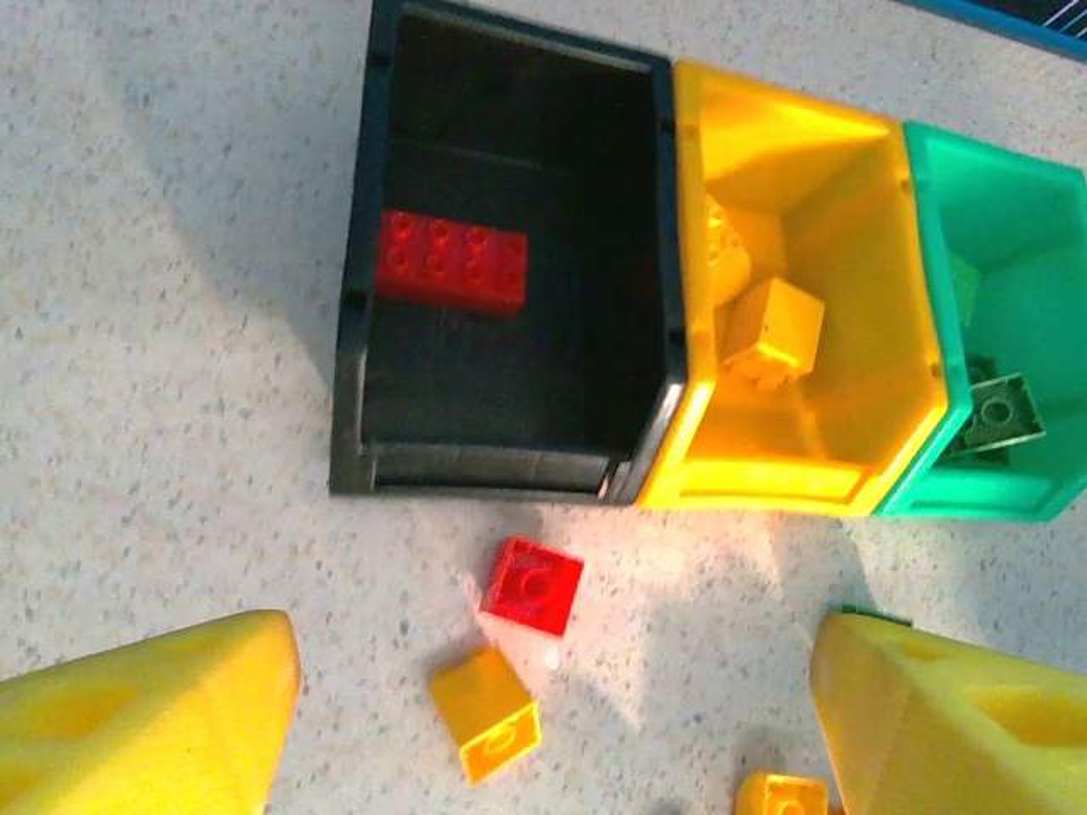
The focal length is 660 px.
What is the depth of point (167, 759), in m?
0.06
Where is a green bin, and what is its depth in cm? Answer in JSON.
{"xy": [1019, 204], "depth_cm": 34.4}
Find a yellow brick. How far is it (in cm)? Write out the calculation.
Pixel: (486, 717)
Edge pixels: (458, 663), (513, 761)
Size in the image = √((513 - 458)² + (761 - 663)²) = 112 px
Physical size ≈ 4.4 cm
Depth = focal length · physical size / size in the image = 660 · 4.4 / 112 = 25.9 cm
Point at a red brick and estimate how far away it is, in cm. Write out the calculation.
Pixel: (532, 584)
Edge pixels: (519, 625), (545, 546)
Size in the image = √((545 - 519)² + (625 - 546)²) = 83 px
Physical size ≈ 3.2 cm
Depth = focal length · physical size / size in the image = 660 · 3.2 / 83 = 25.4 cm
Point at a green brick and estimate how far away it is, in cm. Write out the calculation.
Pixel: (997, 415)
Edge pixels: (983, 381), (998, 449)
Size in the image = √((998 - 983)² + (449 - 381)²) = 70 px
Physical size ≈ 3.4 cm
Depth = focal length · physical size / size in the image = 660 · 3.4 / 70 = 32.1 cm
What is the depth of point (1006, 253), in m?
0.37
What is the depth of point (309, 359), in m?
0.27
